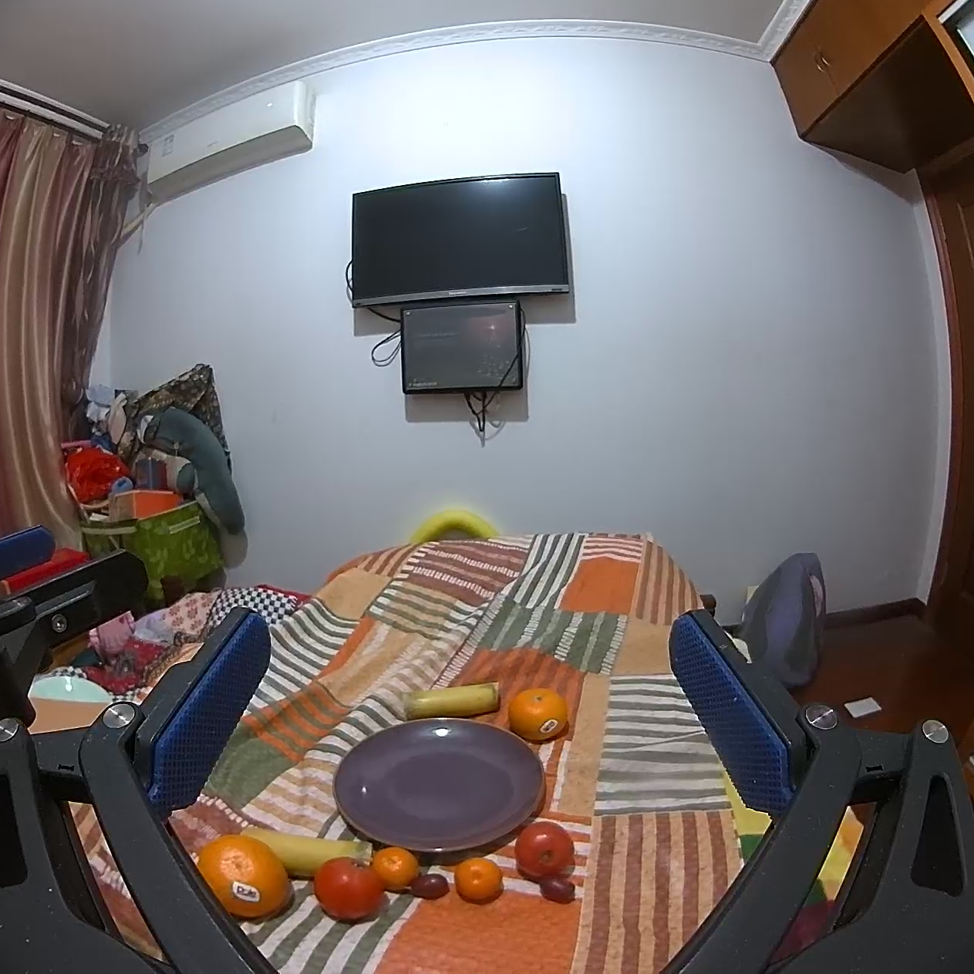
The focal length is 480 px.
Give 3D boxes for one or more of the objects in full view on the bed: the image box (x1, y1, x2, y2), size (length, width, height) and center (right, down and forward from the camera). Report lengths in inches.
red tomato: [514, 821, 575, 880]; [1.5, 1.4, 1.8]; [1.8, 11.0, 11.0] in
orange fruit: [508, 688, 569, 741]; [2.3, 1.5, 1.4]; [2.2, 9.5, 18.0] in

